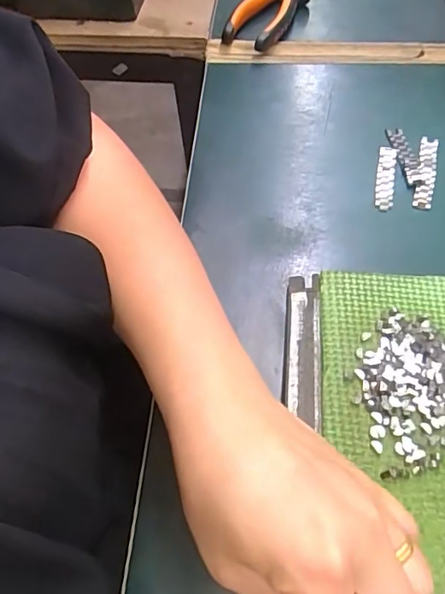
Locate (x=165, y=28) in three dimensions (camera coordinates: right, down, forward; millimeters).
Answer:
(-62, -291, 533)

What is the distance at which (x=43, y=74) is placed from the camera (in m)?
0.260

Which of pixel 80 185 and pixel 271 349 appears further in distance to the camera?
pixel 271 349

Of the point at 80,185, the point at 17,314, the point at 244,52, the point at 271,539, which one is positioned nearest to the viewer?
the point at 271,539

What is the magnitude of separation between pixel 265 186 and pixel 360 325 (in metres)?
0.138

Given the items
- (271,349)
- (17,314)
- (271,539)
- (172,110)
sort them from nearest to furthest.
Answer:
(271,539), (17,314), (271,349), (172,110)

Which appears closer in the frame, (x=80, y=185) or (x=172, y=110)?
(x=80, y=185)

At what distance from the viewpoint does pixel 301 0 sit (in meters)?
0.516

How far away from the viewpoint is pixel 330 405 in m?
0.289

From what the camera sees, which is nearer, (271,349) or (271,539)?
(271,539)

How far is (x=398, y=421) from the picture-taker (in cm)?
28.1

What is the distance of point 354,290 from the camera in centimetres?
32.7

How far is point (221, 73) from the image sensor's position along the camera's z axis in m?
0.480

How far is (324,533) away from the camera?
0.183 metres

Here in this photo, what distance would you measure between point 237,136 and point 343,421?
252 mm

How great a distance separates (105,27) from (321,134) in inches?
11.48

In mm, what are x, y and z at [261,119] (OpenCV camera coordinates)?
(34, -155, 432)

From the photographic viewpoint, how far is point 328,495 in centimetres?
19.6

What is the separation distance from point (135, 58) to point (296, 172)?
27.2 centimetres

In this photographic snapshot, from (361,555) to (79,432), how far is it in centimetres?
11.8

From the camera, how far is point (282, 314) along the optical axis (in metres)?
0.329

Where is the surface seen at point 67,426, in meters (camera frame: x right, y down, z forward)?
(-0.063, 0.052, 0.210)
